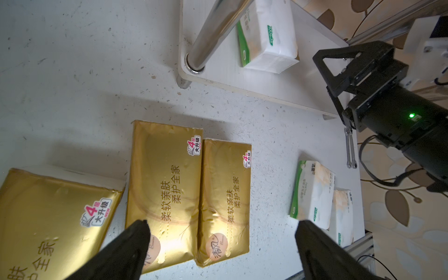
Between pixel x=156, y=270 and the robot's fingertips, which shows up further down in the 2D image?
Pixel x=156, y=270
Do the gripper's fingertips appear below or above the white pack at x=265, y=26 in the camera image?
Below
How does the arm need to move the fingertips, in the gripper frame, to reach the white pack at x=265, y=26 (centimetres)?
Right by 5.8 cm, up by 12.1 cm, forward by 19.8 cm
